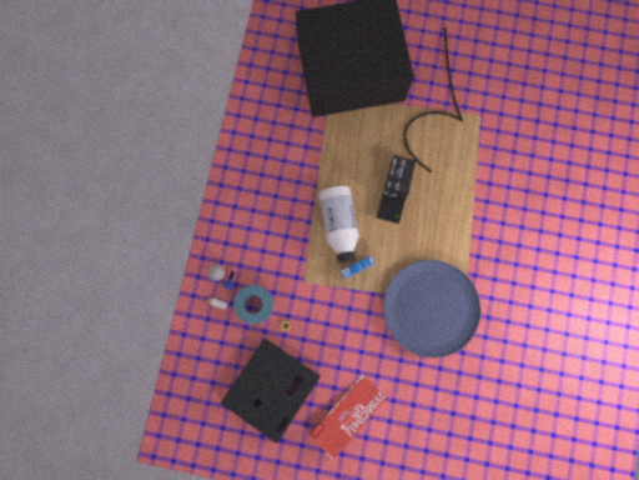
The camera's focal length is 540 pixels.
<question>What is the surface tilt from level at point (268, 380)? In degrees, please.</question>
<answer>Approximately 0°.</answer>
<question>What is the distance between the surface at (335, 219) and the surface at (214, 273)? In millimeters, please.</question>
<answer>Approximately 222mm.</answer>
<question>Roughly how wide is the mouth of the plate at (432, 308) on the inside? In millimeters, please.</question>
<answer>Approximately 161mm.</answer>
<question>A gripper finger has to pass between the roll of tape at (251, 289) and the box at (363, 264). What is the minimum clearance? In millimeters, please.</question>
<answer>Approximately 125mm.</answer>
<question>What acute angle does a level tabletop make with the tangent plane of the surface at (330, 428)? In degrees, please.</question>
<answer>Approximately 9°.</answer>
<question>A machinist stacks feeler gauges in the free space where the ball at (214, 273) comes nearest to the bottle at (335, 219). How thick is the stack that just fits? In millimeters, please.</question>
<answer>Approximately 182mm.</answer>
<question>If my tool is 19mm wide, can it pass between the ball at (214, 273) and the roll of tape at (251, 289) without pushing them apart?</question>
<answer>Yep.</answer>
